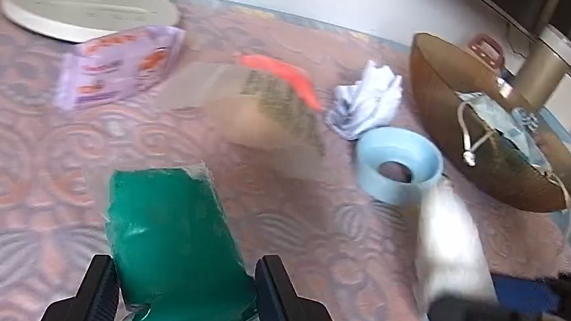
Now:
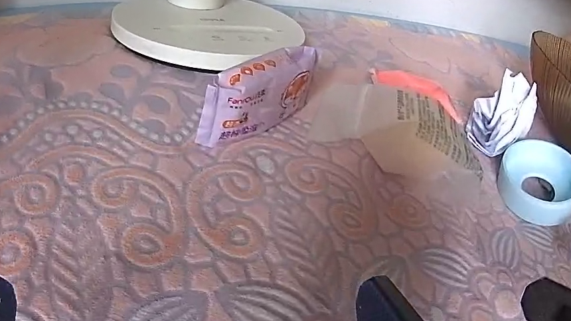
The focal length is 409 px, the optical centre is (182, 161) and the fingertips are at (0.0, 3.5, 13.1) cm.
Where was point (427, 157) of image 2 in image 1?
[268, 132]
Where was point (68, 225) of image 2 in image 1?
out of view
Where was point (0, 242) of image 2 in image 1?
out of view
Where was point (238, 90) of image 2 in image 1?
[94, 59]
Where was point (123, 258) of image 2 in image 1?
out of view
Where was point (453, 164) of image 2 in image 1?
[293, 139]
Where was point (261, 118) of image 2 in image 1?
[116, 86]
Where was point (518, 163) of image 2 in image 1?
[377, 148]
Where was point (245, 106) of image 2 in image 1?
[100, 74]
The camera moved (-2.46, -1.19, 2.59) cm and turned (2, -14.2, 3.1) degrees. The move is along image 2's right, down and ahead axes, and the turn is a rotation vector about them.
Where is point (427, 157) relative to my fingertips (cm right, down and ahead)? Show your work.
Match in image 1: (268, 132)
Lens distortion: too large to triangulate
Depth ≈ 17.8 cm
Right of the camera ≈ 12.2 cm
Down from the camera ≈ -0.2 cm
Offset = (right, down, depth) − fingertips = (12.2, -0.2, 17.8) − (0.0, 3.5, 13.1) = (12.2, -3.7, 4.7) cm
Would the fingertips close on that exact spot? no
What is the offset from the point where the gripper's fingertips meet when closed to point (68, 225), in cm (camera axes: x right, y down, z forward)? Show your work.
Match in image 1: out of view, so can't triangulate
Depth ≈ 17.1 cm
Right of the camera ≈ -4.9 cm
Down from the camera ≈ 2.8 cm
Offset = (right, down, depth) − fingertips = (-4.9, 2.8, 17.1) − (0.0, 3.5, 13.1) = (-4.9, -0.7, 4.0) cm
Would the fingertips close on that exact spot? no
